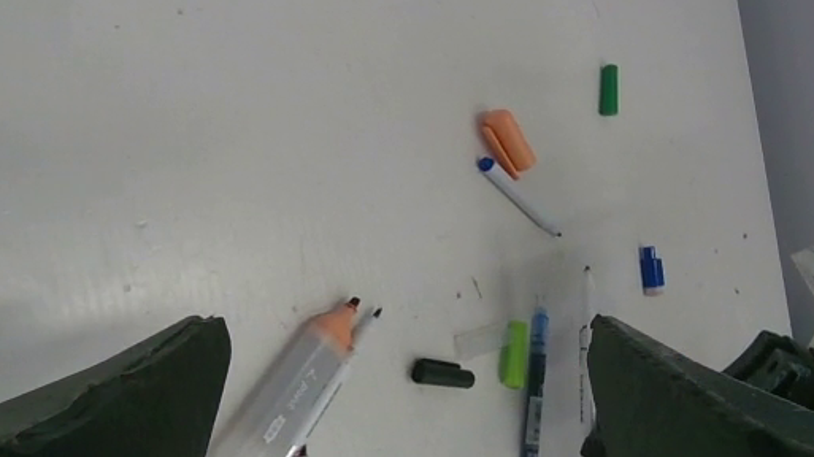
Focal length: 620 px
Q1. Moving a pointer leftward across the image, is the white pen at [486, 164] reached after the blue cap at [651, 267]?
A1. yes

Q2. If the wrist camera were aimed at the white pen at [486, 164], which way should it pan to aim at the blue cap at [651, 267], left or right?
A2. right

